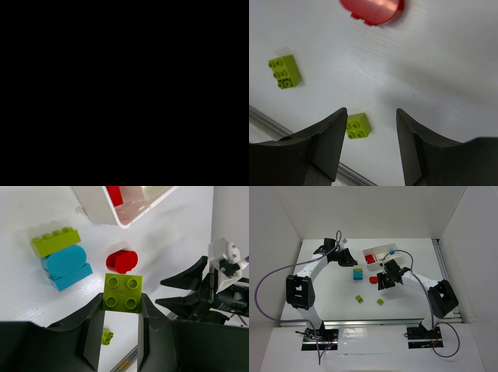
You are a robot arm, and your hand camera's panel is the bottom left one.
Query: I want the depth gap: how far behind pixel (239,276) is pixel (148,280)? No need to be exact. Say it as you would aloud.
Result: twenty centimetres
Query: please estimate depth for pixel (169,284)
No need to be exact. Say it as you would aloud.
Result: thirty-seven centimetres
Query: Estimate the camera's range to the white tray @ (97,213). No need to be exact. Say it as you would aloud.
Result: twenty-three centimetres
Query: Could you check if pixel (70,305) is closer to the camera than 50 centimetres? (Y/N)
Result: Y
